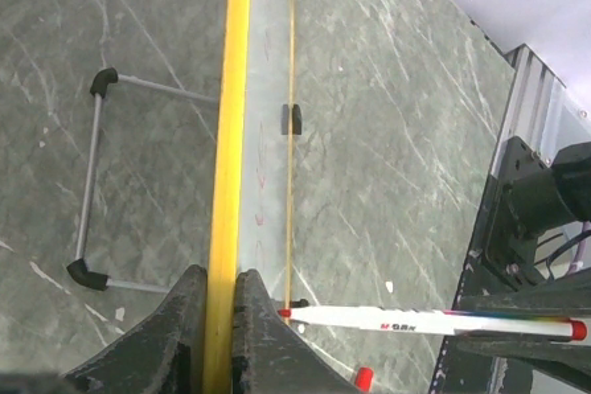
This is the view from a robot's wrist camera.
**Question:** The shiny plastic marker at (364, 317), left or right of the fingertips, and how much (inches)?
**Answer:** Right: 2.1 in

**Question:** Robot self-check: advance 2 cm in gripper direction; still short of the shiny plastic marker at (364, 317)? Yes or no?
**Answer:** Yes

